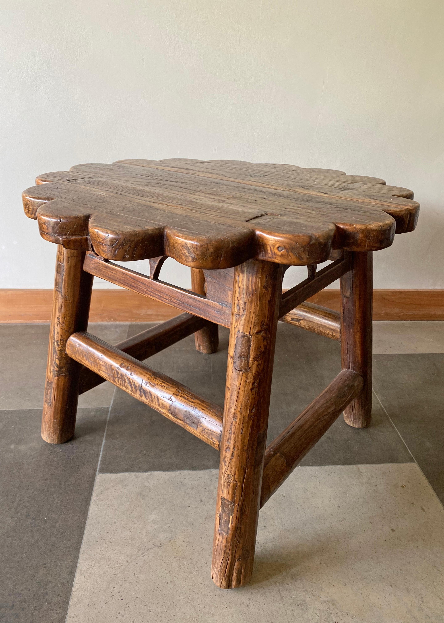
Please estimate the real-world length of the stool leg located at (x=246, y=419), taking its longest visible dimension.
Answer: I make the stool leg located at (x=246, y=419) about 460 mm.
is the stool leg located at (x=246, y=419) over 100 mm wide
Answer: Nope.
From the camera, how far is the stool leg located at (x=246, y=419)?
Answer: Approximately 889 mm.
